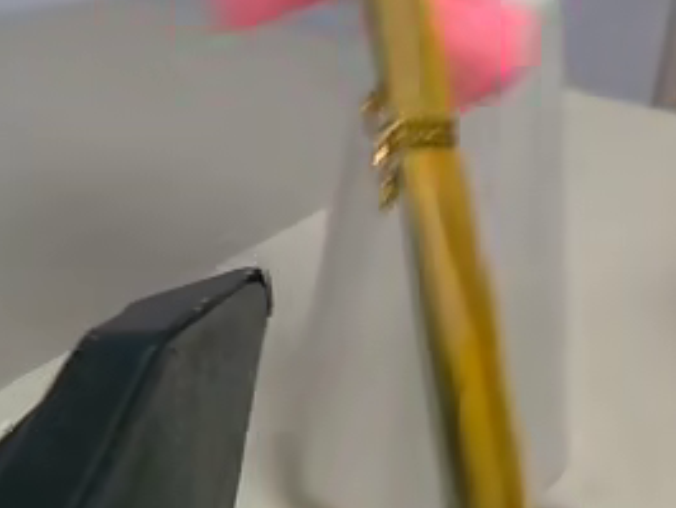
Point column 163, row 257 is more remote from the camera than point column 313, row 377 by 16.1 cm.
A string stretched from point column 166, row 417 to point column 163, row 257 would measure 35.2 cm.
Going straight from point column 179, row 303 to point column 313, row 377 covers 17.3 cm.
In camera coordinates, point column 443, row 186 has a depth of 11.6 cm.
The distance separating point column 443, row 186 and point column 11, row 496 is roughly 6.3 cm.
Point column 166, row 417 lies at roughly 7.8 cm from the camera.
